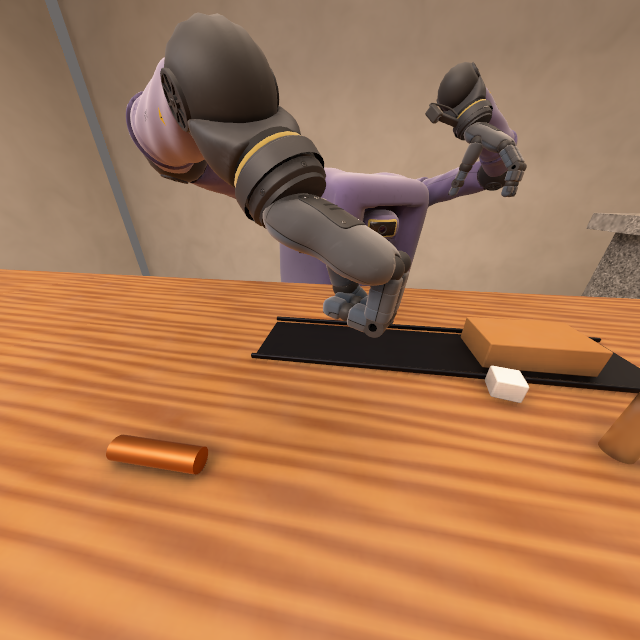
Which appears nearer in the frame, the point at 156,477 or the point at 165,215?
the point at 156,477

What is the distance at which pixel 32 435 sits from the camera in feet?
0.67

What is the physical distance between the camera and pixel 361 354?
30.7cm

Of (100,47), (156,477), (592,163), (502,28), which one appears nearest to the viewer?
(156,477)

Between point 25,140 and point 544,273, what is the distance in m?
5.60

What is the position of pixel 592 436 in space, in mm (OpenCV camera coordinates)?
(232, 99, 201)

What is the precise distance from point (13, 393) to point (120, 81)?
4131 mm

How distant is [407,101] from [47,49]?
351.7 centimetres

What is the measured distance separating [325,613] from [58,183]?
3846 millimetres

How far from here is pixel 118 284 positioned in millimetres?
560

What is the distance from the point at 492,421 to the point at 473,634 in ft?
0.48

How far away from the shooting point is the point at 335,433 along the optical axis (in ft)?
0.67

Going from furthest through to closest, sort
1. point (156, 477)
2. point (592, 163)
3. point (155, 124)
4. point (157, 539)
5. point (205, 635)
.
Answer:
point (592, 163)
point (155, 124)
point (156, 477)
point (157, 539)
point (205, 635)

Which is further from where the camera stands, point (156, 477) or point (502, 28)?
point (502, 28)

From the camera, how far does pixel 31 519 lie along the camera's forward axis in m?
0.15

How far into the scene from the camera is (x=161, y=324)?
0.38 m

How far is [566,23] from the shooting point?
2.00 meters

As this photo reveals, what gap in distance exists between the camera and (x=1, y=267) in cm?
206.0

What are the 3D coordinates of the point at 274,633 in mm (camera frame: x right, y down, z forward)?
(-21, 147, 110)

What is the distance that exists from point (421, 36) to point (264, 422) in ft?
11.36

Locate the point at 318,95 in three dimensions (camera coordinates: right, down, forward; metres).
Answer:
(-0.016, -2.336, 2.454)

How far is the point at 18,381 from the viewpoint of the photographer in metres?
0.26

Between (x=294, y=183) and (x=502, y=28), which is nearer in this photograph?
(x=294, y=183)
